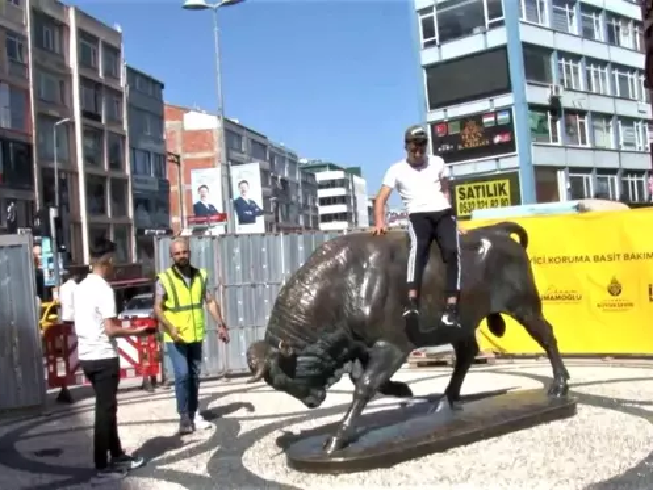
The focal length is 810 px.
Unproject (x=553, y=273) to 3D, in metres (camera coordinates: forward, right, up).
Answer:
(13.22, 3.72, -0.47)

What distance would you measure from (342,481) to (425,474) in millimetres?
619

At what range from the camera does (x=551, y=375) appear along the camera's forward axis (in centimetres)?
1098

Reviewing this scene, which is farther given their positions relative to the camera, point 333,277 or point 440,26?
point 440,26

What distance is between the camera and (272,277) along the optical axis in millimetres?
13925

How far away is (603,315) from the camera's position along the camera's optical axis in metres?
12.7

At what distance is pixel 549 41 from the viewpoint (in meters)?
44.9

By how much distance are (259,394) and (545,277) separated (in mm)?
5343

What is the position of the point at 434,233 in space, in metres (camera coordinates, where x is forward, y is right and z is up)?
(6.92, 0.92, 0.10)

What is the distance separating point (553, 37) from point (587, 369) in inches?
1484

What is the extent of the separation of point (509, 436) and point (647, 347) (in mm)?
6259

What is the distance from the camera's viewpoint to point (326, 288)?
6711 millimetres

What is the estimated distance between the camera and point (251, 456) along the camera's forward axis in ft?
23.0

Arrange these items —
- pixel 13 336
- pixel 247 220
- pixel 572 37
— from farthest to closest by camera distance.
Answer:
pixel 572 37 > pixel 247 220 > pixel 13 336

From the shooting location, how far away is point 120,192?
195 ft

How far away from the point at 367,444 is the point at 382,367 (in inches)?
24.6

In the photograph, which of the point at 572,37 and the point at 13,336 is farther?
the point at 572,37

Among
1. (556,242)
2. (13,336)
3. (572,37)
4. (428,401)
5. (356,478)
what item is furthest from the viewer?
(572,37)

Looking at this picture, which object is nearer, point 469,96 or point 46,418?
point 46,418

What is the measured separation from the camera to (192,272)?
865 cm

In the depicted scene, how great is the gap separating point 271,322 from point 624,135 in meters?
49.2

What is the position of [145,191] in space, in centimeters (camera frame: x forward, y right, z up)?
(6320, -1422, 422)

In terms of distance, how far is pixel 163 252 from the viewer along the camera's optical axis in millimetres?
13188
